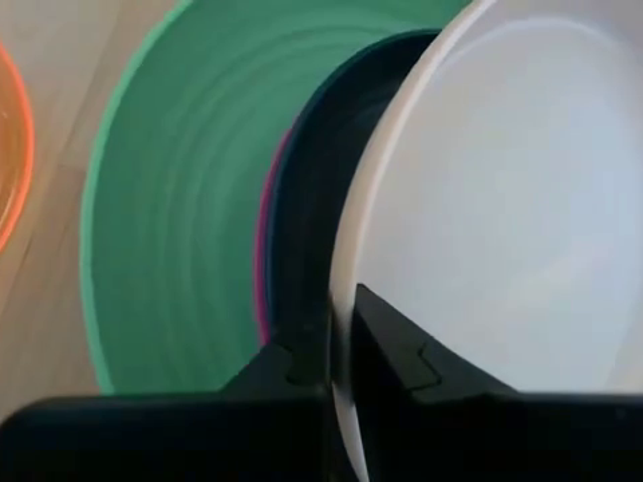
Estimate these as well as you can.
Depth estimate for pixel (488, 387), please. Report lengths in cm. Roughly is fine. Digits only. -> 6
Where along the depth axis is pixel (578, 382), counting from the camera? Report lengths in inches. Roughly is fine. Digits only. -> 6
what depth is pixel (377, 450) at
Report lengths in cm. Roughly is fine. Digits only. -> 8
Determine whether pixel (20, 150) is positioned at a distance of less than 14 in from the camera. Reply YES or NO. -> YES
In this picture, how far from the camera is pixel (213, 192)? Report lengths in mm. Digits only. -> 145
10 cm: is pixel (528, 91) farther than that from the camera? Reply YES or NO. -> YES
